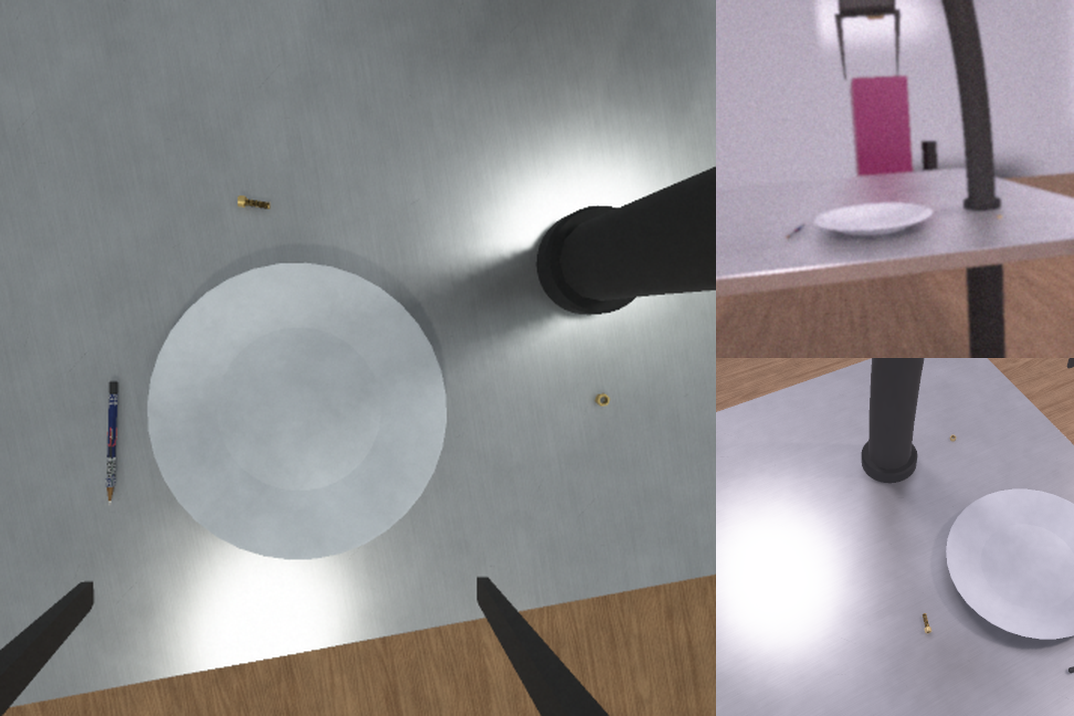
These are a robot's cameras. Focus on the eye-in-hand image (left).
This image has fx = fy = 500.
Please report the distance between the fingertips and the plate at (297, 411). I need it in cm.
29.9 centimeters
